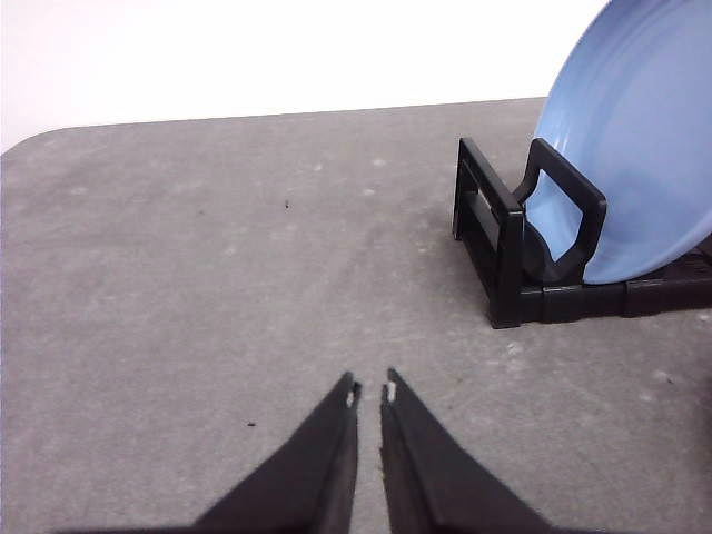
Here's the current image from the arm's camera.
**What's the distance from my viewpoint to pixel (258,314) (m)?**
0.333m

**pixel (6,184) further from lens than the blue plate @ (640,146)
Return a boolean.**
true

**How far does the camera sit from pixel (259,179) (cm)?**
52.2cm

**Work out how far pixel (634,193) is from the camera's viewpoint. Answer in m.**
0.321m

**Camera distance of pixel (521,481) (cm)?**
22.5cm

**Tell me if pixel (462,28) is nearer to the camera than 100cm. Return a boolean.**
true

